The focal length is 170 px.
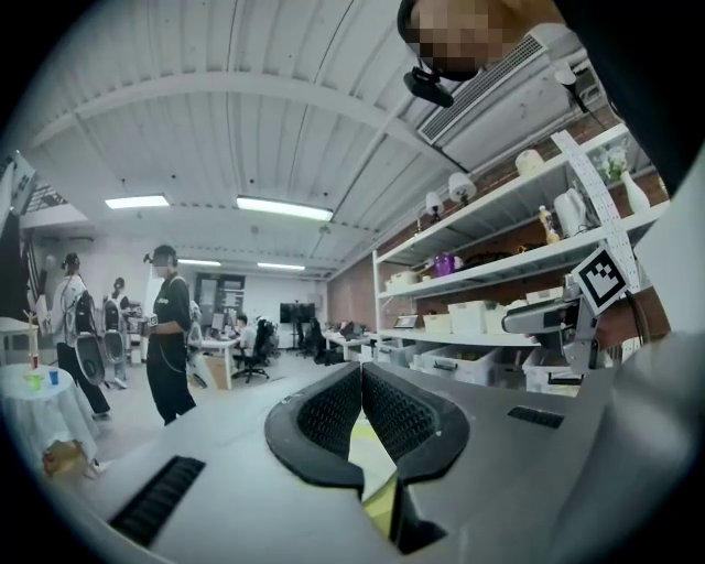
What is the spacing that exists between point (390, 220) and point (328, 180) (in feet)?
4.865

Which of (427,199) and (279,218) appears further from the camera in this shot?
(279,218)

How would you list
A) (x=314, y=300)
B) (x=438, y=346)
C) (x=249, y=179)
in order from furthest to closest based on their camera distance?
(x=314, y=300) → (x=249, y=179) → (x=438, y=346)

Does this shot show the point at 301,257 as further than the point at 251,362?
Yes

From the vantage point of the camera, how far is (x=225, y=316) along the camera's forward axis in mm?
3179

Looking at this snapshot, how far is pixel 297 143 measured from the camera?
143.5 centimetres

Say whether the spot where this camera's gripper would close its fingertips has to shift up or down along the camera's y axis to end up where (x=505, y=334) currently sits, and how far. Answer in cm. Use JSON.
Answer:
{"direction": "down", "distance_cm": 24.4}

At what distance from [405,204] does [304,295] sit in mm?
4647

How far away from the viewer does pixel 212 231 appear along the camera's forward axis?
113.55 inches

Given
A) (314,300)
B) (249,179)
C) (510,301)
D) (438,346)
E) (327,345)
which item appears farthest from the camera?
(314,300)

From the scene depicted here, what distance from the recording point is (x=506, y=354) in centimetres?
102.9

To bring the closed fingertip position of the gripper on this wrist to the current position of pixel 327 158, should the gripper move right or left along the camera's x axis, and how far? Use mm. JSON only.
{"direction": "left", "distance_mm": 358}

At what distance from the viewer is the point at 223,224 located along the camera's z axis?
269.8 cm

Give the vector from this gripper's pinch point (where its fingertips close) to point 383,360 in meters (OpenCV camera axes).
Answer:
(0.267, 0.802, 1.566)

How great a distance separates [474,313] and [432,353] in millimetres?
462

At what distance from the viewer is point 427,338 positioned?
1.250 metres

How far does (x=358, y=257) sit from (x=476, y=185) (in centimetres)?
287.8

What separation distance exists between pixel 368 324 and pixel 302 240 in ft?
8.011

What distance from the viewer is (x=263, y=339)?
9.311 feet

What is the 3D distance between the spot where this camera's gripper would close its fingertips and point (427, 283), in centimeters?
130.0

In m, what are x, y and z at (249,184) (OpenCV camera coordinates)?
(-1.500, -1.333, 1.892)

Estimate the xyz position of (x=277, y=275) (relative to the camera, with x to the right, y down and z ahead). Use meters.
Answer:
(-2.887, -0.171, 5.629)

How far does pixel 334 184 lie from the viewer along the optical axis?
6.927ft

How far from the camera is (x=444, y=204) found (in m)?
1.985

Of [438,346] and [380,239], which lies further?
[380,239]

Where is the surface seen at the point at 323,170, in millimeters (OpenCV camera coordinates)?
(-433, -1381, 1847)

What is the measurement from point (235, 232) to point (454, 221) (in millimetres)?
3978
